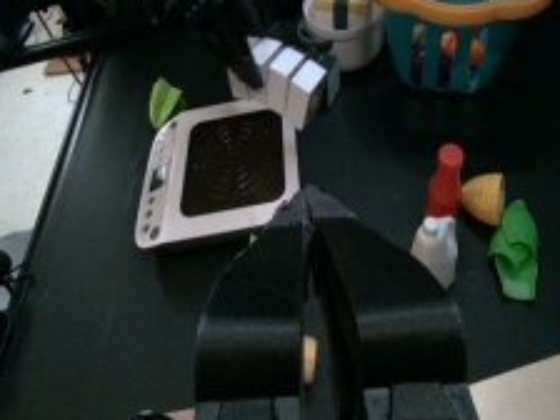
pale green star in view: No.
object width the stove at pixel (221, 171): 6.6 inches.
